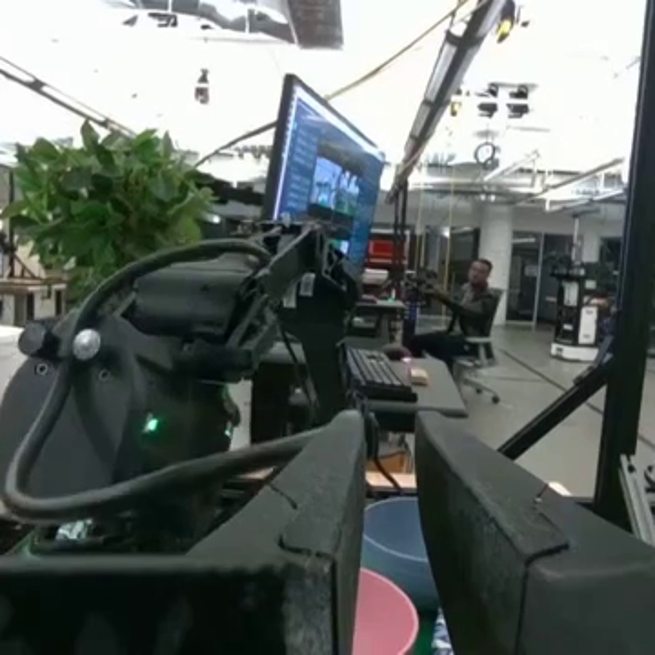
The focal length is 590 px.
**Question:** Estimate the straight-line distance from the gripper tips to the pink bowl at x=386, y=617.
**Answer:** 42.1 cm

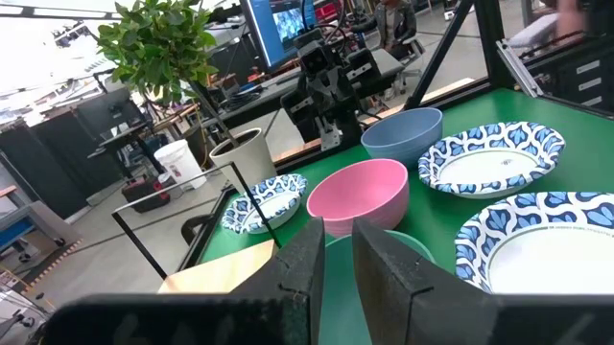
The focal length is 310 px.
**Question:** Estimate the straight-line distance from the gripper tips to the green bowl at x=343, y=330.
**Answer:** 27.5 cm

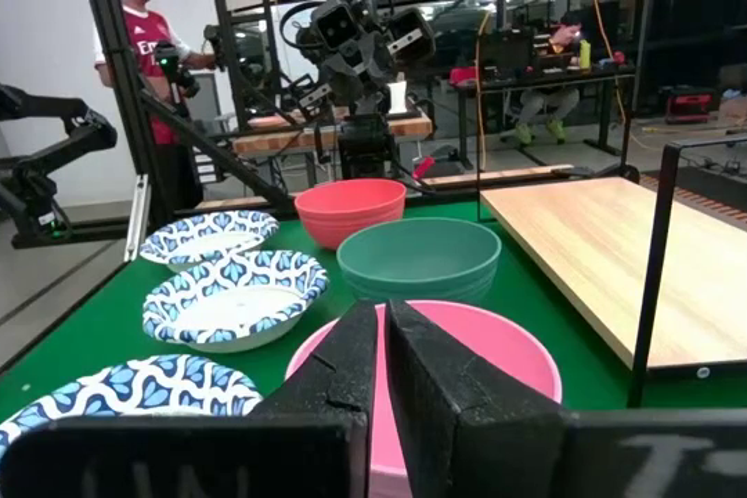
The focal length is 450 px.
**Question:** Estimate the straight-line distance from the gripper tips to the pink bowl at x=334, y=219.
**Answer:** 44.2 cm

